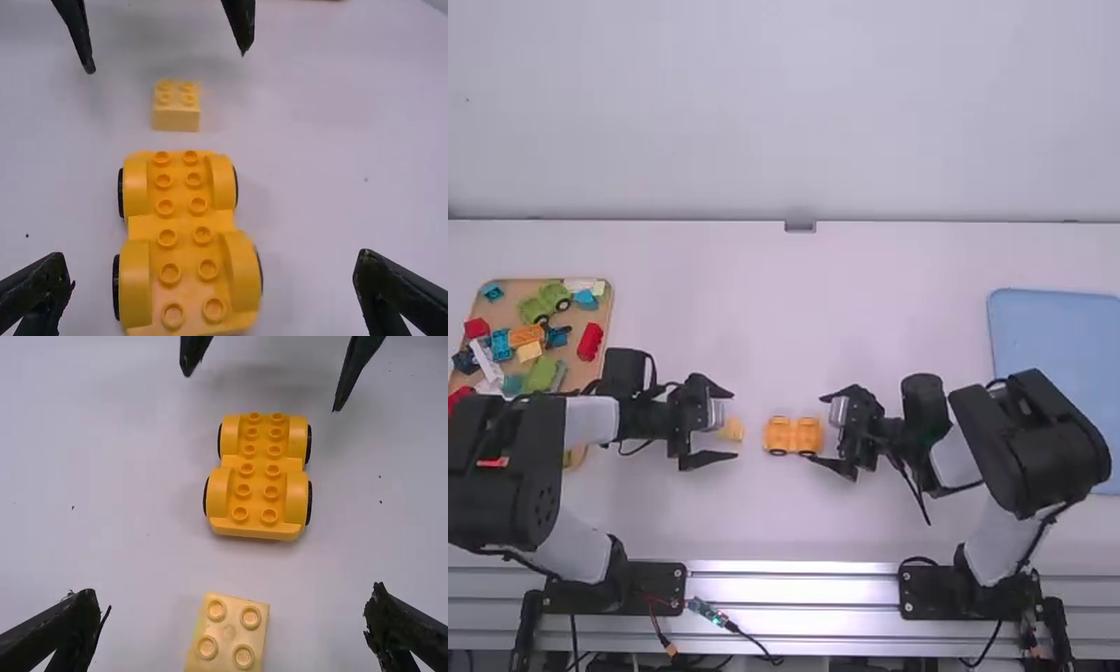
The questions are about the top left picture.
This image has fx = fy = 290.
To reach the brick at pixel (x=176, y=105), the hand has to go left.
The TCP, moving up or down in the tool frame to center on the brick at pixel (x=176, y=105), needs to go 19 millimetres up.
